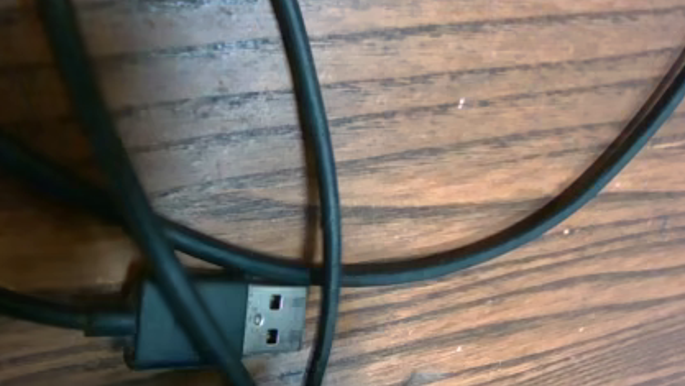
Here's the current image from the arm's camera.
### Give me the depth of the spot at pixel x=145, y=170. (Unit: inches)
3.2 inches

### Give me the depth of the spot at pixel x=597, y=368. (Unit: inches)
5.8 inches

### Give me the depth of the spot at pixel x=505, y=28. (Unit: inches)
4.1 inches

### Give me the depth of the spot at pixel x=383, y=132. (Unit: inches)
3.9 inches

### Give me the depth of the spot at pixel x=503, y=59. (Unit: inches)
4.2 inches

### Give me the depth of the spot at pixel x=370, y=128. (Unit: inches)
3.8 inches

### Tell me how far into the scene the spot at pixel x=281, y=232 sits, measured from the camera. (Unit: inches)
3.7 inches

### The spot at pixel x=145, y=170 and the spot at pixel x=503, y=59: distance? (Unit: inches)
2.8 inches

